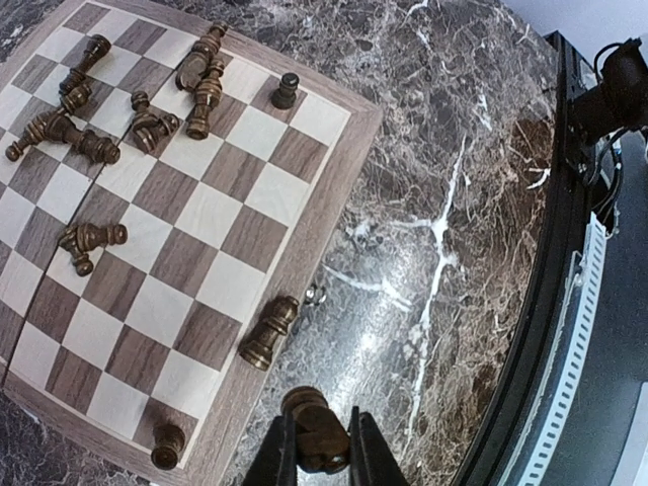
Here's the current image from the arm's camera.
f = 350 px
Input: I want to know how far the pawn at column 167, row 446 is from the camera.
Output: ~14.2 cm
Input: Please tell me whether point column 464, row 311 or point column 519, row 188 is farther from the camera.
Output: point column 519, row 188
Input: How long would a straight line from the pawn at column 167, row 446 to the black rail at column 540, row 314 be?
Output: ~31.7 cm
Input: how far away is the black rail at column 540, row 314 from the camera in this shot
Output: ~27.6 cm
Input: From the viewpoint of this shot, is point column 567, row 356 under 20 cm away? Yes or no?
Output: no
